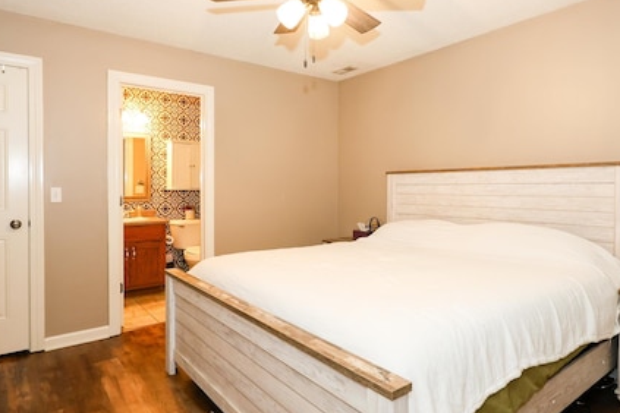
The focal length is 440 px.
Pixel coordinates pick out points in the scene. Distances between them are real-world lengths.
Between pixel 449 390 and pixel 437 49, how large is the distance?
3340 mm

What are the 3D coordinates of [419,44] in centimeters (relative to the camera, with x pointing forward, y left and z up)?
(388, -95, 137)

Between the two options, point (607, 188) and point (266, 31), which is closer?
point (607, 188)

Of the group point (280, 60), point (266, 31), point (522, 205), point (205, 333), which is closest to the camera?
point (205, 333)

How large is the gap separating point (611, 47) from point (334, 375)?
2.83 metres

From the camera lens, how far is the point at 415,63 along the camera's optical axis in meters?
4.20

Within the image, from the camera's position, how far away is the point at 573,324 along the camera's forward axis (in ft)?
6.53

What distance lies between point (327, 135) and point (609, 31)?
9.31ft

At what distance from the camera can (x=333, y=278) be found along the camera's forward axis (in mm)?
2154

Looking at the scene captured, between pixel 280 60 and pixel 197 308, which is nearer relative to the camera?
pixel 197 308

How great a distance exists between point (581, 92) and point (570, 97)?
7 centimetres

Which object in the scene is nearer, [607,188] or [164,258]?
[607,188]

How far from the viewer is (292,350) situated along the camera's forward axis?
5.32 feet

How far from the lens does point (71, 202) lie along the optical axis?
3.57 m

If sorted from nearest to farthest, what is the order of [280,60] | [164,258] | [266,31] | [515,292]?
[515,292] < [266,31] < [280,60] < [164,258]

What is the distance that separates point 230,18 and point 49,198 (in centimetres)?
193

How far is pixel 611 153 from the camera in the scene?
2.80m

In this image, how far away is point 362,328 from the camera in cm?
148

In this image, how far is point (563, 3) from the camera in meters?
3.03

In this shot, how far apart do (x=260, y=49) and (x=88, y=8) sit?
1.35 meters

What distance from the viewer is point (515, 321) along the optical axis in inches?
65.6

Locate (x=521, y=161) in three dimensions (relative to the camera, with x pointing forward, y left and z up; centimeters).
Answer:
(329, -160, 33)

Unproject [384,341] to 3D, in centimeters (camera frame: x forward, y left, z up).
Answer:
(138, -24, -44)
